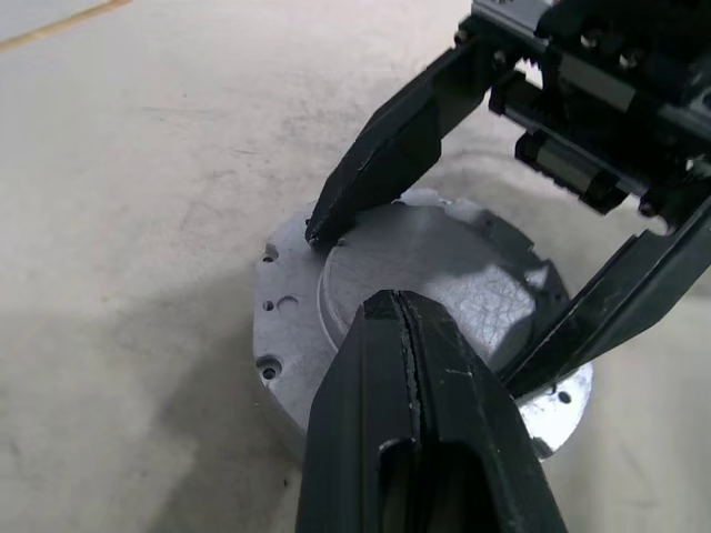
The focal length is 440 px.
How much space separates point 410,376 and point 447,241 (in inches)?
3.10

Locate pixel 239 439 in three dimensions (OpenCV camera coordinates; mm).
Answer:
(-32, 48, 122)

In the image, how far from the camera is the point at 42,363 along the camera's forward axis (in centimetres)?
12.7

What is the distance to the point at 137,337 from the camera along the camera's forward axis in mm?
137

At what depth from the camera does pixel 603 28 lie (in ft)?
0.345

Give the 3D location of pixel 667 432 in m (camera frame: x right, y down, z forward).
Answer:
(0.104, 0.054, 0.142)

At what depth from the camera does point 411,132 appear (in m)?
0.131

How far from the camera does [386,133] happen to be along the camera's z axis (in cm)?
12.7

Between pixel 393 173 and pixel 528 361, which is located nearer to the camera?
pixel 528 361

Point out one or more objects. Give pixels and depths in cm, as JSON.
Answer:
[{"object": "housing", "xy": [283, 368], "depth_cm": 10.9}]

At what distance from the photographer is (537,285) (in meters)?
0.132

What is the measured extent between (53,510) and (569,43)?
173 mm

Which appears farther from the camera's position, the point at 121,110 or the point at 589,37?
the point at 121,110

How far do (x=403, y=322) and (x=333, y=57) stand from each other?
0.246 metres

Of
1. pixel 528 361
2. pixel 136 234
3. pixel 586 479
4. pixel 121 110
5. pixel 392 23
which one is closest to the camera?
pixel 528 361

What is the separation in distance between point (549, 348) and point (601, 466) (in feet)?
0.202

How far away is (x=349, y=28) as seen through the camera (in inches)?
12.09

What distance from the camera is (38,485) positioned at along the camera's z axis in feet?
0.354
